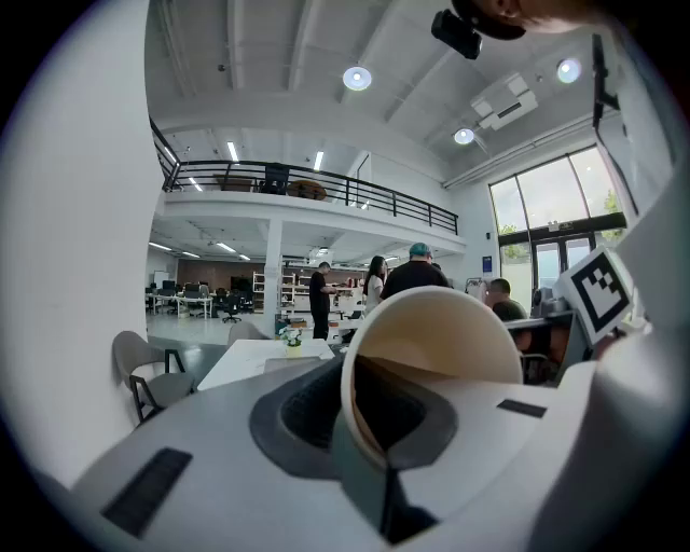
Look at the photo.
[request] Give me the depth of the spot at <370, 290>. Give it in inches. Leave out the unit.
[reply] 86.7
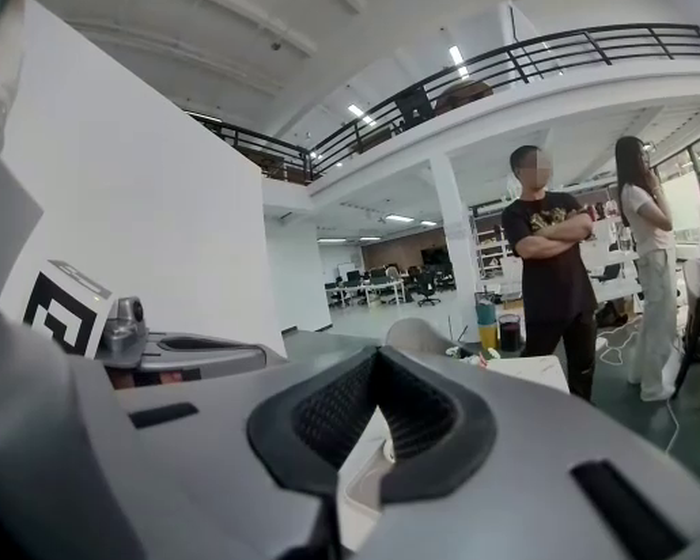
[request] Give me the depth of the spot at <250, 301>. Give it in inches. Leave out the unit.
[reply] 50.8
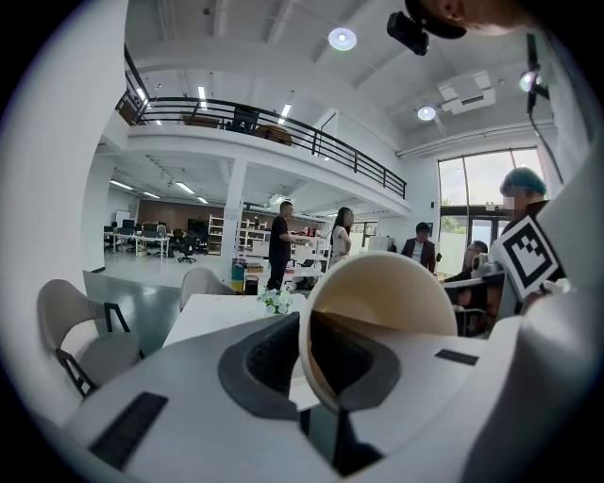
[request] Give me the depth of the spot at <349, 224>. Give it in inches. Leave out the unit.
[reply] 73.8
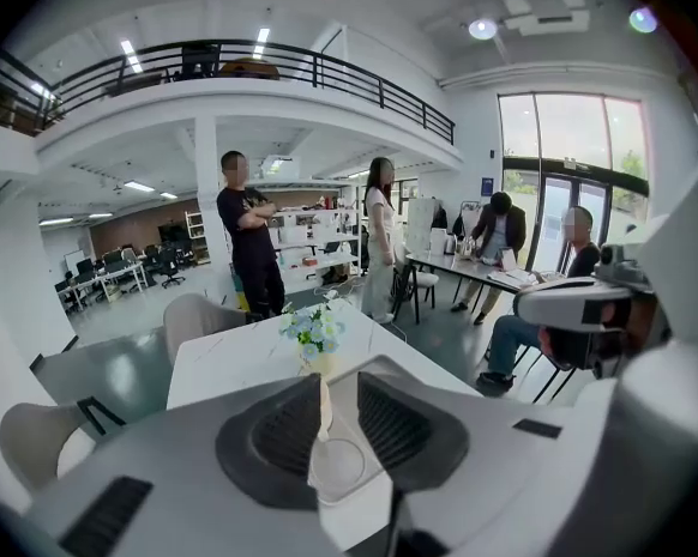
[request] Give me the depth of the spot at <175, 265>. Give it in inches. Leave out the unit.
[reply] 135.7
